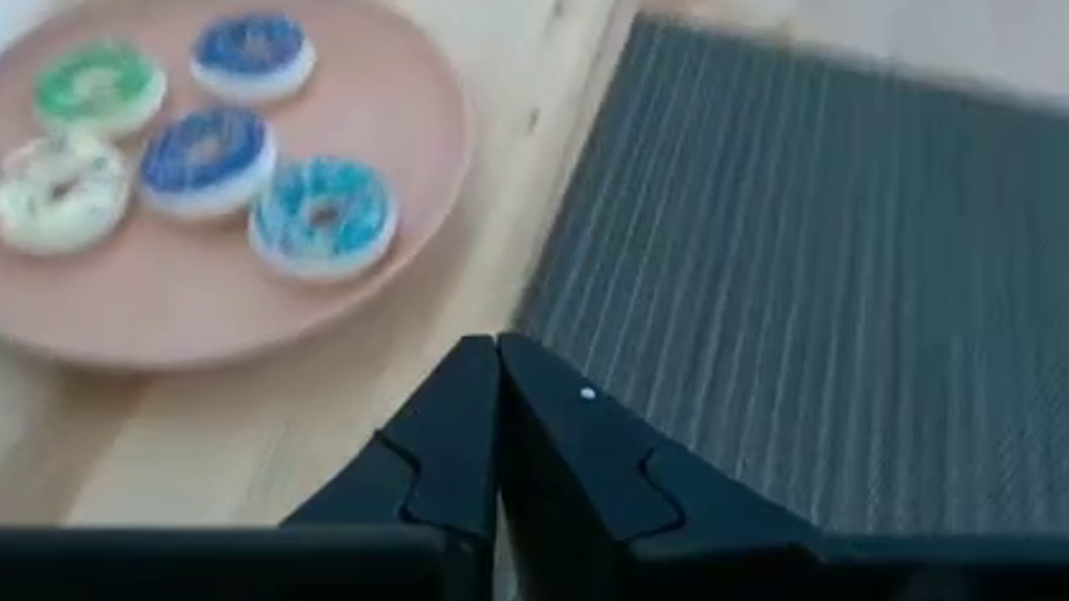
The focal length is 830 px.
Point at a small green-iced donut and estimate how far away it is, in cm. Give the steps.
Position in the image: (100, 87)
Edges: (36, 89), (166, 89)
Apparent size = 166 - 36 = 130 px
True size ~ 4.8 cm
Distance = focal length * true size / apparent size = 830 * 4.8 / 130 = 30.6 cm
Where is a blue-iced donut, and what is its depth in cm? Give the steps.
Position in the image: (212, 151)
Edges: (141, 162), (273, 162)
Apparent size = 273 - 141 = 132 px
True size ~ 4.6 cm
Distance = focal length * true size / apparent size = 830 * 4.6 / 132 = 28.9 cm
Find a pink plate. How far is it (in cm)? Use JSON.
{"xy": [161, 301], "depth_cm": 26.4}
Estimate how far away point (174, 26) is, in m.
0.350
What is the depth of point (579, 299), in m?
0.273
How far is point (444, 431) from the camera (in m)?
0.076
